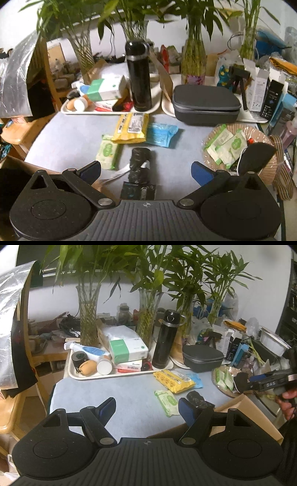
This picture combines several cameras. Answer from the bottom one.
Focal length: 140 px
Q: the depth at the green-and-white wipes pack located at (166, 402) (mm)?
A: Around 414 millimeters.
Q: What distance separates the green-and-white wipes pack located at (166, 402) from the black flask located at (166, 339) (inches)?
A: Around 9.3 inches, point to point.
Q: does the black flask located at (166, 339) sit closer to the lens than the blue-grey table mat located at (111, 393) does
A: no
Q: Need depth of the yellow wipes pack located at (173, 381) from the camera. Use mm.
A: Depth: 446 millimeters.
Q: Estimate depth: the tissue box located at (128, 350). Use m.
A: Approximately 0.492 meters.
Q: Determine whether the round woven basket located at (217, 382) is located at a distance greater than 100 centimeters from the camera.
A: no
